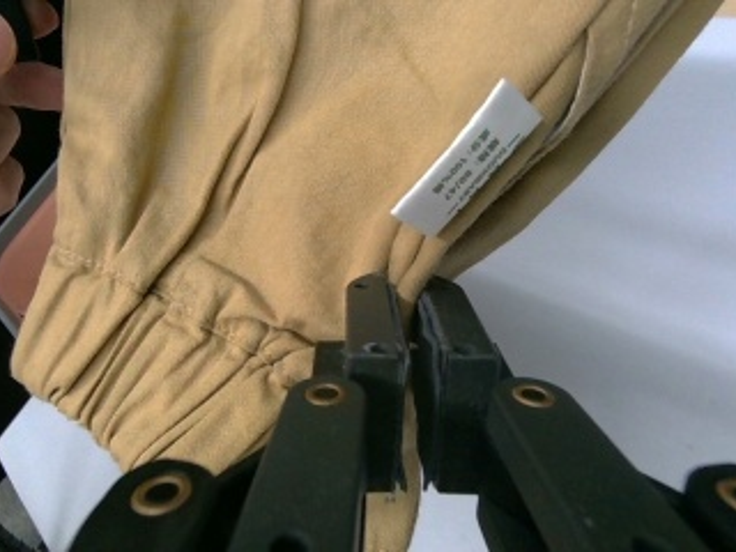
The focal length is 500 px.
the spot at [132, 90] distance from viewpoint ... 12.7 cm
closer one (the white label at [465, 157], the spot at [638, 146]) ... the white label at [465, 157]
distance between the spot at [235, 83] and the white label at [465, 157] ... 6.9 cm
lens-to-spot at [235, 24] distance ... 12.4 cm
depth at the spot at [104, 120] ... 12.7 cm
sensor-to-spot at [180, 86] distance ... 13.0 cm
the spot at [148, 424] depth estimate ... 13.7 cm
